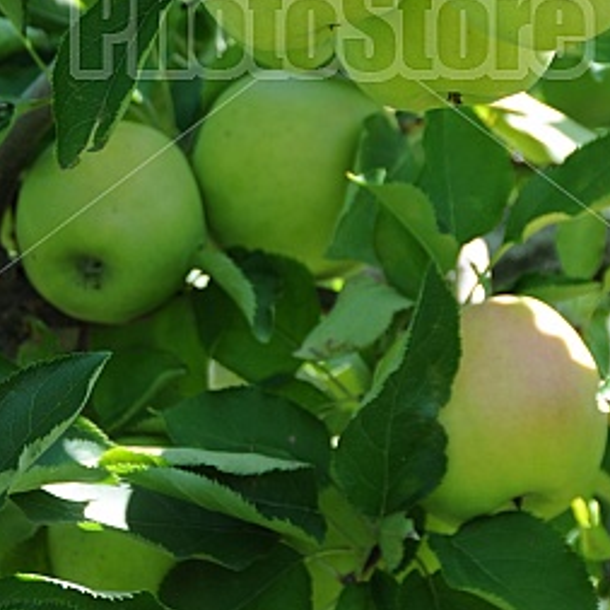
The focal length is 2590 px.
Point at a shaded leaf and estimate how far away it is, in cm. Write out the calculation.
Pixel: (403, 413)
Endpoints: (370, 512), (444, 285)
Span in the image = sqrt((444 - 370)^2 + (512 - 285)^2) = 239 px
Physical span: about 7.8 cm
Distance from the camera = focal length * physical span / span in the image = 2590 * 7.8 / 239 = 84.5 cm
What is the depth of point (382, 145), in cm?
102.2
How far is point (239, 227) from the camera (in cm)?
103.8
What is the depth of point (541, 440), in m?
0.887
